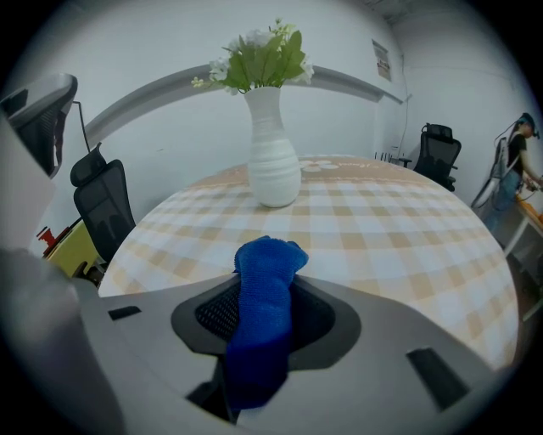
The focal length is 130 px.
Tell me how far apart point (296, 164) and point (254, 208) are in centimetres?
11.5

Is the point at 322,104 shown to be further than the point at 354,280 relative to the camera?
Yes

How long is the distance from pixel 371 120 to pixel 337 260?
2110mm

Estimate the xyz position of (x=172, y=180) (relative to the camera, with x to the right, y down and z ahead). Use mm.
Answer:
(-848, -278, 932)

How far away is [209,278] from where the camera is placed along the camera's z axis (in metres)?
0.137

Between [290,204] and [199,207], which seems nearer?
[290,204]

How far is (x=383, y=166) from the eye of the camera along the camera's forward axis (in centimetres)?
39.5

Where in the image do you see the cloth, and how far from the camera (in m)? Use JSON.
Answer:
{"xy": [264, 296], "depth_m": 0.075}

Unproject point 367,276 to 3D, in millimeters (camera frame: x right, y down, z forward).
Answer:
(101, 67, 106)

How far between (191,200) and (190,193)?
0.086 metres

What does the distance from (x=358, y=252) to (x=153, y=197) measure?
1.422 m

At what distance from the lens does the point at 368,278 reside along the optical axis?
10.4 centimetres

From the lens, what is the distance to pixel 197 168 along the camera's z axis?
970mm

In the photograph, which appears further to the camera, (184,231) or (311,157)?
(311,157)

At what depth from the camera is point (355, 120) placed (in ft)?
3.836

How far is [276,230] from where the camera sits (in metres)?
0.190

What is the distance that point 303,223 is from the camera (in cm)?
19.3

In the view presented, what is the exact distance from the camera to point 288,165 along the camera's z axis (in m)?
0.199
